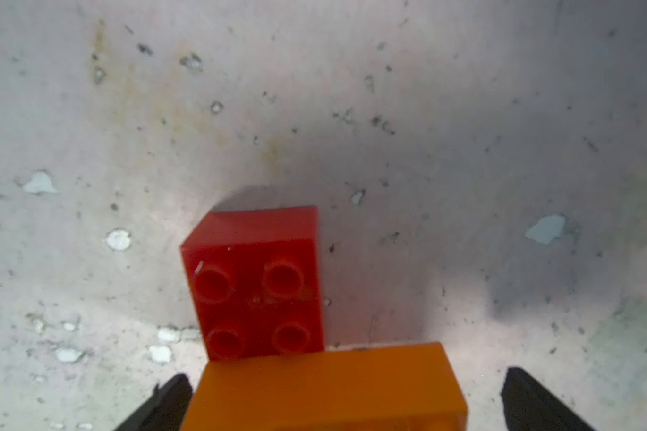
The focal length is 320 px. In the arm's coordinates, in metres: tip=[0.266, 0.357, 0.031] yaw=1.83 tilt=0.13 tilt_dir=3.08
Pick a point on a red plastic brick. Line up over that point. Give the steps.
Red plastic brick: at (249, 254)
Spot straight below the gripper: (339, 342)
Gap right in the image ≈ -0.022 m
Gap up in the image ≈ 0.044 m
Image right, in the arm's axes = (cos(yaw), sin(yaw)) = (cos(1.83), sin(1.83)) = (-0.256, 0.967)
Image up, in the arm's axes = (-sin(yaw), cos(yaw)) = (-0.967, -0.256)
Move = gap right × image right + gap up × image up = -0.022 × (-0.256, 0.967) + 0.044 × (-0.967, -0.256) = (-0.037, -0.033) m
New position = tip + move = (0.266, 0.357) + (-0.037, -0.033) = (0.229, 0.324) m
Distance to move = √((-0.037)² + (-0.033)²) = 0.050 m
Already lined up (within 0.02 m)? 0.050 ≥ 0.02, so no
